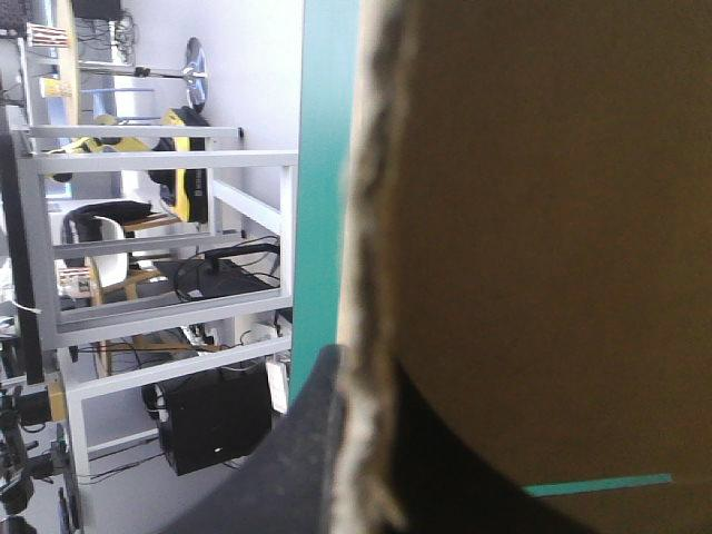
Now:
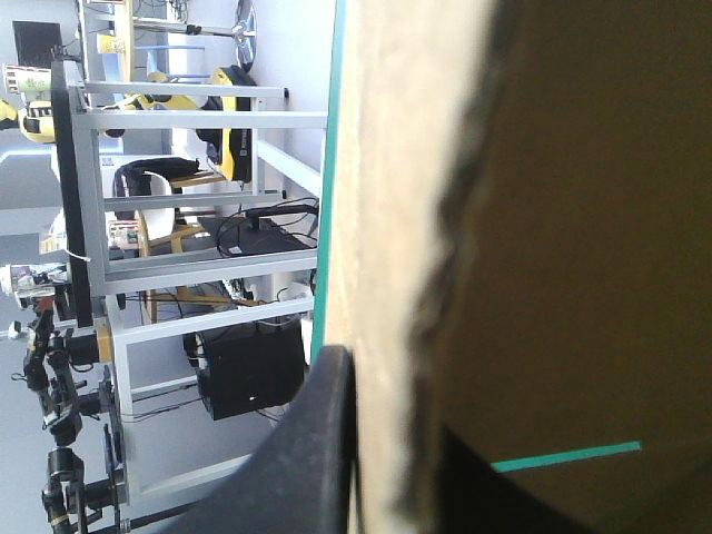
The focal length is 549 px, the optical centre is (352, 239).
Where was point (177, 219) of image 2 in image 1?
[130, 264]
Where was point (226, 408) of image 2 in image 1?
[190, 462]
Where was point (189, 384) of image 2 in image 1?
[150, 438]
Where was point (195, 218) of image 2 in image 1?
[150, 262]
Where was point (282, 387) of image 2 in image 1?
[248, 436]
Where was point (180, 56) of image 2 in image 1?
[129, 98]
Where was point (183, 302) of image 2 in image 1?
[140, 350]
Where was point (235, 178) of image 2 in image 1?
[191, 219]
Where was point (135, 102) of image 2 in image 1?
[83, 146]
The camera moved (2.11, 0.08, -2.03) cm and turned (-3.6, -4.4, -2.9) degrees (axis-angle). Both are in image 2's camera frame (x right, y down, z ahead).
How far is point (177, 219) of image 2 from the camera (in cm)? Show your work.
Match in image 1: (130, 264)
Lens distortion: small
Without the rotation = (130, 264) rotated by (3.6, 4.4, 2.9) degrees = (178, 219)
Disparity in x = 178 − 177 = 1 px, too small to triangulate
Estimated depth ≈ 322.3 cm
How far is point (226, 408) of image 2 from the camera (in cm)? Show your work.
Match in image 1: (190, 462)
Lens distortion: small
Without the rotation = (190, 462) rotated by (3.6, 4.4, 2.9) degrees = (228, 412)
Disparity in y = 412 − 408 = 4 px, too small to triangulate
Estimated depth ≈ 246.0 cm
